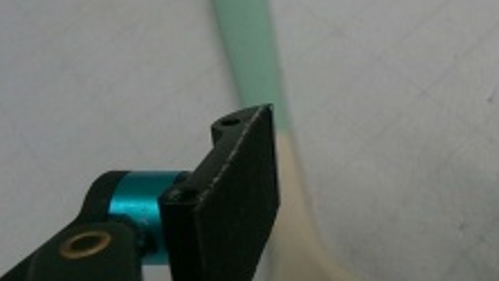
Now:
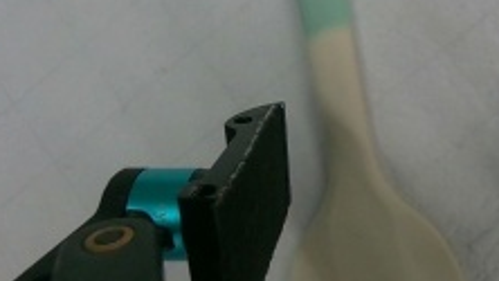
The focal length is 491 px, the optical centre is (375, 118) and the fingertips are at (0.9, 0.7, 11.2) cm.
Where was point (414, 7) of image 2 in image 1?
[341, 118]
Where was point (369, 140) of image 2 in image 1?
[309, 223]
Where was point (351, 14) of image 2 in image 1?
[290, 128]
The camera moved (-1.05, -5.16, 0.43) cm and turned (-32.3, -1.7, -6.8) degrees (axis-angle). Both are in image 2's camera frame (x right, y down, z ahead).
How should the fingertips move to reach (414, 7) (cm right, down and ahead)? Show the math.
Match in image 1: (341, 118)
Lens distortion: small
Corrected for the turn = (341, 118) rotated by (32.3, 1.7, 6.8) degrees = (370, -196)
Parallax in y = -196 − 7 = -203 px
Pixels from centre = -196 − 118 = -314 px
Depth = (focal length × move down − pixels from centre × move ahead) ÷ parallax = (491 × (-5.16) − (-314) × 0.43) ÷ (-203) = (-2533.56 − (-135.02)) ÷ (-203) = -2398.54 ÷ (-203) = 11.8 cm
Right of the camera = (x − centre x) × depth ÷ focal length = (414 − 375) × 11.8 ÷ 491 = 0.9 cm
Down from the camera = (y − centre y) × depth ÷ focal length = (7 − 118) × 11.8 ÷ 491 = -2.7 cm
From the fingertips = (right, down, depth) − fingertips = (0.9, -2.7, 11.8) − (0.9, 0.7, 11.2) = (0.0, -3.4, 0.6) cm
Between the fingers? no
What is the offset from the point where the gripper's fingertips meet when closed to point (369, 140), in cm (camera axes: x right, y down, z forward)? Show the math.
Match in image 1: (309, 223)
Lens distortion: small
Corrected for the turn = (309, 223) rotated by (32.3, 1.7, 6.8) degrees = (326, -71)
Parallax in y = -71 − 140 = -211 px
Pixels from centre = -71 − 118 = -189 px
Depth = (focal length × move down − pixels from centre × move ahead) ÷ parallax = (491 × (-5.16) − (-189) × 0.43) ÷ (-211) = (-2533.56 − (-81.27)) ÷ (-211) = -2452.29 ÷ (-211) = 11.6 cm
Right of the camera = (x − centre x) × depth ÷ focal length = (369 − 375) × 11.6 ÷ 491 = -0.1 cm
Down from the camera = (y − centre y) × depth ÷ focal length = (140 − 118) × 11.6 ÷ 491 = 0.5 cm
From the fingertips = (right, down, depth) − fingertips = (-0.1, 0.5, 11.6) − (0.9, 0.7, 11.2) = (-1.0, -0.2, 0.4) cm
Between the fingers? yes
